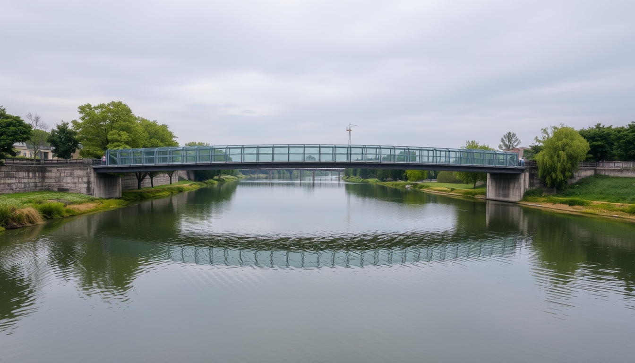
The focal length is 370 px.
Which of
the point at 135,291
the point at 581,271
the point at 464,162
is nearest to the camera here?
the point at 135,291

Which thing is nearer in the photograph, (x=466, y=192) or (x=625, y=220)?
(x=625, y=220)

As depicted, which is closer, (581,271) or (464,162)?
(581,271)

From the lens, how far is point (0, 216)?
29328 millimetres

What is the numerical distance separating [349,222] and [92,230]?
22495mm

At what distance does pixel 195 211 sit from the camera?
146ft

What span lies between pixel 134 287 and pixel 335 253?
37.9ft

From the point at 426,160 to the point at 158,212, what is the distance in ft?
117

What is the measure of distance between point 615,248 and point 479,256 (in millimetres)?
10904

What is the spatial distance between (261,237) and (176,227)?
31.0ft

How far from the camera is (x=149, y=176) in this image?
70625 mm

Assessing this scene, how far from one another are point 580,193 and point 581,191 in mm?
848

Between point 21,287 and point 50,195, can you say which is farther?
point 50,195

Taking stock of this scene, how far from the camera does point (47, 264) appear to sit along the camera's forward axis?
1952cm

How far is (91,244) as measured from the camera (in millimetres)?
24859

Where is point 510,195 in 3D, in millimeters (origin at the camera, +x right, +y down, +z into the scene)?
(31921, 2383, 60781)

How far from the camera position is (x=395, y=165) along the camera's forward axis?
152 ft

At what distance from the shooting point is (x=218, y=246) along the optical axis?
2489cm

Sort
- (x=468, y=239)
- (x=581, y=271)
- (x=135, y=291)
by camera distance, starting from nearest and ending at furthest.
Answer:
(x=135, y=291) < (x=581, y=271) < (x=468, y=239)

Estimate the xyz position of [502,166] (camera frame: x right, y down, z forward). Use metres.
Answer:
(27.60, -2.28, 54.69)

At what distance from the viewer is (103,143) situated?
188 ft

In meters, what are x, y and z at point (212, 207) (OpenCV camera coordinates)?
(-14.07, 3.51, 49.19)

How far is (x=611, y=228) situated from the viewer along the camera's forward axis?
35219 mm
